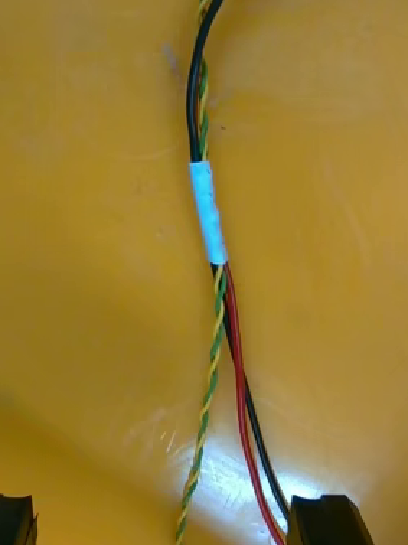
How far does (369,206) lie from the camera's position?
5.11 inches

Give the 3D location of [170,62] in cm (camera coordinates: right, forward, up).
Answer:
(-0.7, 12.1, 4.6)

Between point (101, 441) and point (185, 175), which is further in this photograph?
point (101, 441)

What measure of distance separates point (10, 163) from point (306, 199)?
69mm

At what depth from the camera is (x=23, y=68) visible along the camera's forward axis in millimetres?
123

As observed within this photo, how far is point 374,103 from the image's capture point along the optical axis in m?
0.122

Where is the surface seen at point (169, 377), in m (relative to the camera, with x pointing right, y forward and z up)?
(-0.009, 0.149, -0.027)

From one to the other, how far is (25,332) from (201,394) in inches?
1.91

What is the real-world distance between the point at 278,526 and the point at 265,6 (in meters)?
0.135

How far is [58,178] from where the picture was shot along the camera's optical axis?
0.431 ft

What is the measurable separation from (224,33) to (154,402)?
9.3cm

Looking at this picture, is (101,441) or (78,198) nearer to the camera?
(78,198)

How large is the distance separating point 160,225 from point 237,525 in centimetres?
8.9

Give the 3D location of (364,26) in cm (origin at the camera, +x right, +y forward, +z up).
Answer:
(3.3, 11.6, 5.1)

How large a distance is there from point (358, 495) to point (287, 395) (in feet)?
0.117

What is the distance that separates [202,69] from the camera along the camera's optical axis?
0.397 ft

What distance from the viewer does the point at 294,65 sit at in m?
0.120

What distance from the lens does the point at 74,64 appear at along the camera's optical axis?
0.400 ft

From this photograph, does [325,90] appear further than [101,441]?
No

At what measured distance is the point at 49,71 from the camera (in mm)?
123

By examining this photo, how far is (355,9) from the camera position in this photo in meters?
0.115
